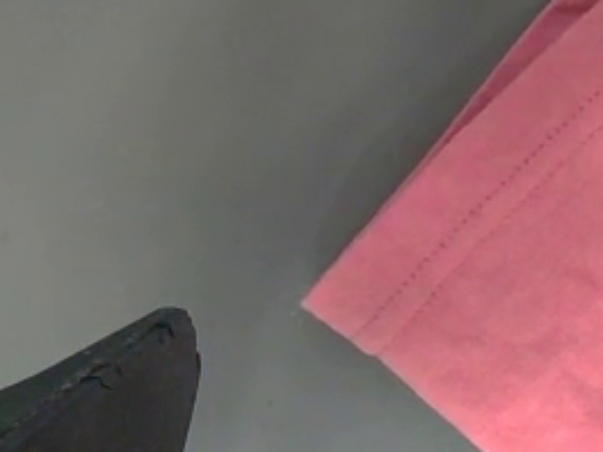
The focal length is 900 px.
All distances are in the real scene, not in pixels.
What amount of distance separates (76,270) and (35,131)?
0.100 feet

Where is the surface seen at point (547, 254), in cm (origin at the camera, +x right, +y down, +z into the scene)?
(5.1, 0.6, 18.1)

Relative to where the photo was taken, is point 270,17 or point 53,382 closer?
point 53,382

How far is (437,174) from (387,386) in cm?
4.8

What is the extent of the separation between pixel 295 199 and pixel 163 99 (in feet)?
0.115

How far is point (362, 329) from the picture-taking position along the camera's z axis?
0.619ft

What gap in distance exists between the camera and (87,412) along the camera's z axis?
112 millimetres

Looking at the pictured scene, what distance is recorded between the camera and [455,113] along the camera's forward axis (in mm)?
187

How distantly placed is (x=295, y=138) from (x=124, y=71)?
0.126 feet

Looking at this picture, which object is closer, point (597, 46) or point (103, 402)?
point (103, 402)

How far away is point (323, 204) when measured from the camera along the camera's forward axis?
0.630 ft

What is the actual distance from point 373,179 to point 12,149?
76mm

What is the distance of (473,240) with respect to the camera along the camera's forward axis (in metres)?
0.182

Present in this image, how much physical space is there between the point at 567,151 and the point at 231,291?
77mm

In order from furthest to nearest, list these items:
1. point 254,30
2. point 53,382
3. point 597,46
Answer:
point 254,30 > point 597,46 > point 53,382

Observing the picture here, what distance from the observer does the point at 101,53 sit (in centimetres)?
19.6

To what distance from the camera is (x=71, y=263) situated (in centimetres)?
20.0

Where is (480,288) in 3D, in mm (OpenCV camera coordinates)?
(38, 13, 184)

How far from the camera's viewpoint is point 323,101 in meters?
0.190

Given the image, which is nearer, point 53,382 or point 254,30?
point 53,382

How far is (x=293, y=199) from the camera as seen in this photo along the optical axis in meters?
0.193

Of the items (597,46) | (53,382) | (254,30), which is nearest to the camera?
(53,382)

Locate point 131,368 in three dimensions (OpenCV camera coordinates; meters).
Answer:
(-0.023, 0.019, 0.126)
